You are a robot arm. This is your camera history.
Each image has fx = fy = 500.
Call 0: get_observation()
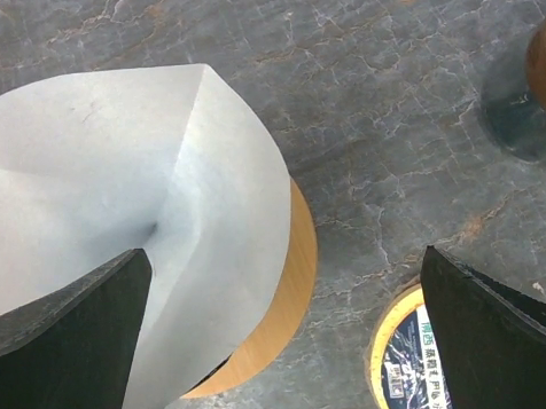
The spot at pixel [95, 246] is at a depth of 15.6 centimetres.
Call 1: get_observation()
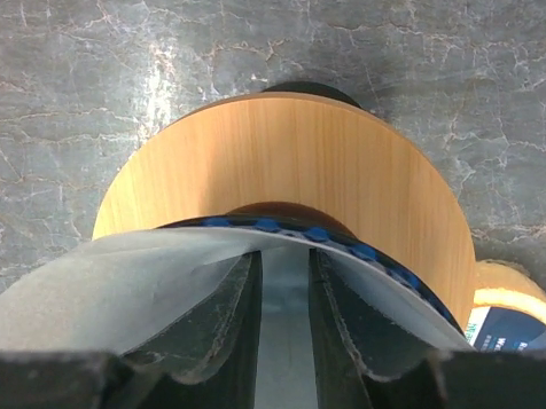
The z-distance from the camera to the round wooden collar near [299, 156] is 12.8 centimetres.
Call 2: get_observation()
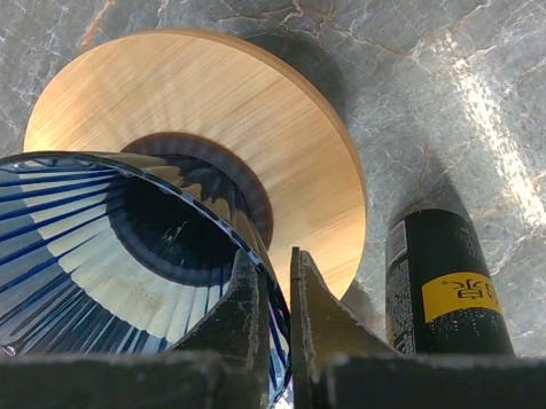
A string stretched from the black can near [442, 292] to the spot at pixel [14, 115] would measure 29.2 centimetres.
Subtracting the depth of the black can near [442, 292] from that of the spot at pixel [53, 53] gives 8.2 centimetres.
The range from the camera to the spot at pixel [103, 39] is 29.6 centimetres.
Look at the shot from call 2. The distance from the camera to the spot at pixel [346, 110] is 28.4 centimetres.
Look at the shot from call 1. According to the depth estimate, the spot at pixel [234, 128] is 12.6 centimetres from the camera.
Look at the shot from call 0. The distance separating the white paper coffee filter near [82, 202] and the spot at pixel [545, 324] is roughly 12.4 centimetres.
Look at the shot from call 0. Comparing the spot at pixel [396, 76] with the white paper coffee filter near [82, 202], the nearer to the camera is the white paper coffee filter near [82, 202].
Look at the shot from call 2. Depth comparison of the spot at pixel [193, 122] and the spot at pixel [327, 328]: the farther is the spot at pixel [193, 122].
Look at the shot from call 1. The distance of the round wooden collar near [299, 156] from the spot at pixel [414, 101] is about 16.2 centimetres.
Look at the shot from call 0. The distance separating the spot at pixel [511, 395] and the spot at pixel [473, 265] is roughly 25.4 centimetres.
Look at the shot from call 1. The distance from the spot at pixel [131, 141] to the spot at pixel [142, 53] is 5.2 centimetres.
